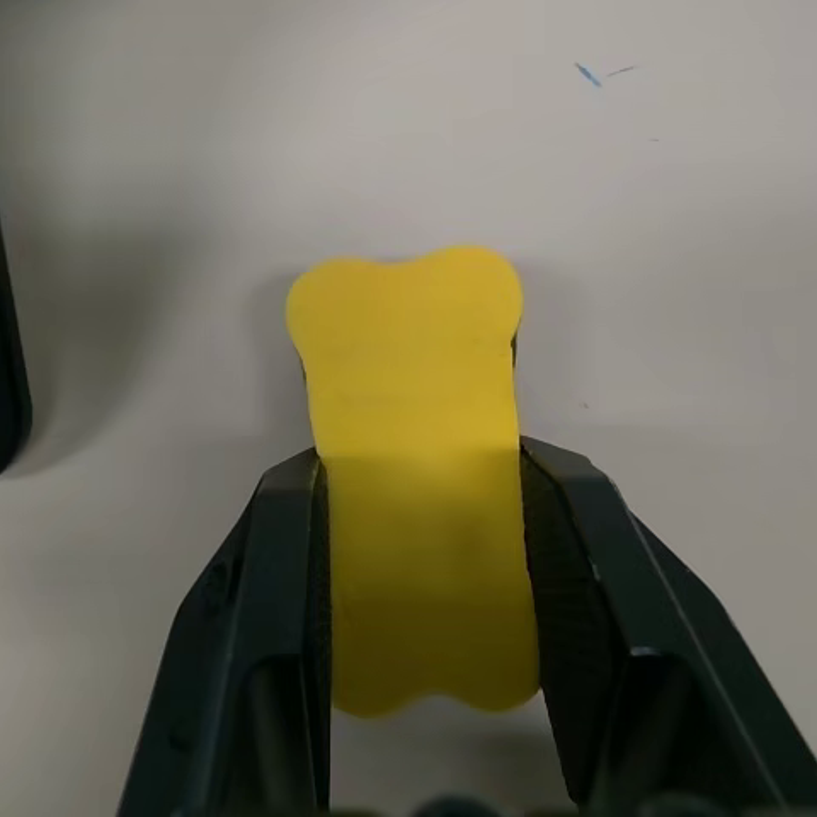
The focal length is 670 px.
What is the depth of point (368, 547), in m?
0.087
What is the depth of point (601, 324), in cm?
10.5
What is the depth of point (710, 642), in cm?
6.2
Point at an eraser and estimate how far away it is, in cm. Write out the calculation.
Location: (416, 468)
Edge pixels: (402, 263), (421, 697)
Apparent size = √((421 - 402)² + (697 - 263)²) = 434 px
True size ≈ 5.7 cm
Depth = focal length · true size / apparent size = 670 · 5.7 / 434 = 8.8 cm
